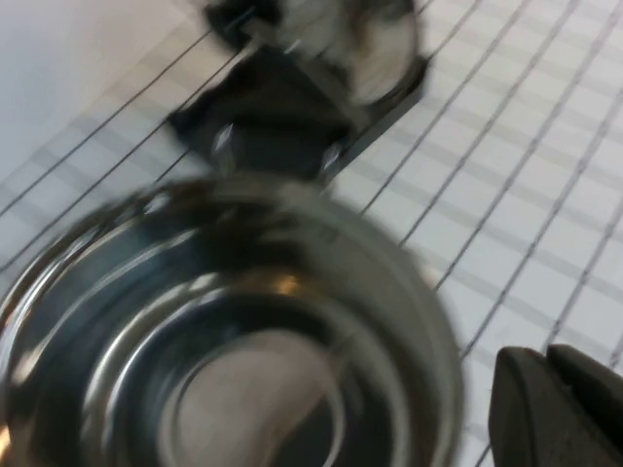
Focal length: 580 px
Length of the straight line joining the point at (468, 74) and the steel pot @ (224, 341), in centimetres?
32.4 cm
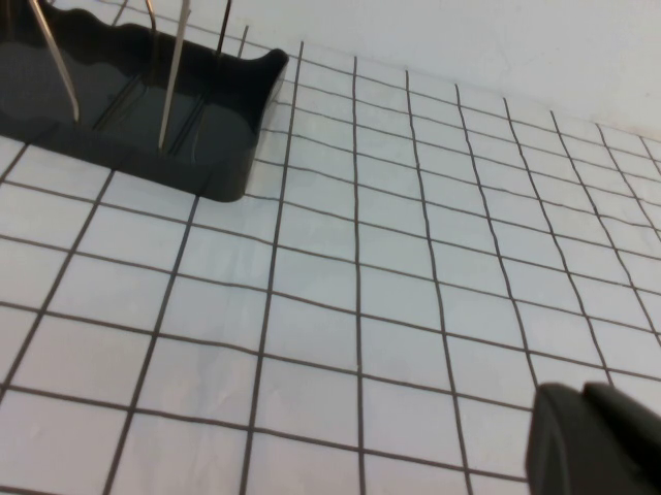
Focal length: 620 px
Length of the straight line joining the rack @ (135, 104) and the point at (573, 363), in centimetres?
31.3 cm
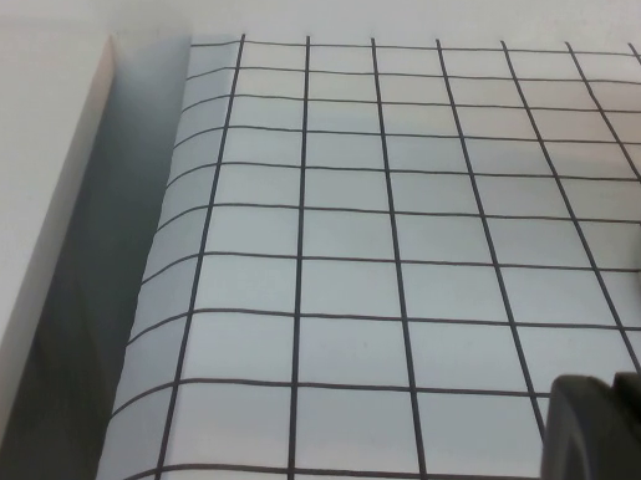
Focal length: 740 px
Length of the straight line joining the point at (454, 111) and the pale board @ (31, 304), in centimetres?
27.2 cm
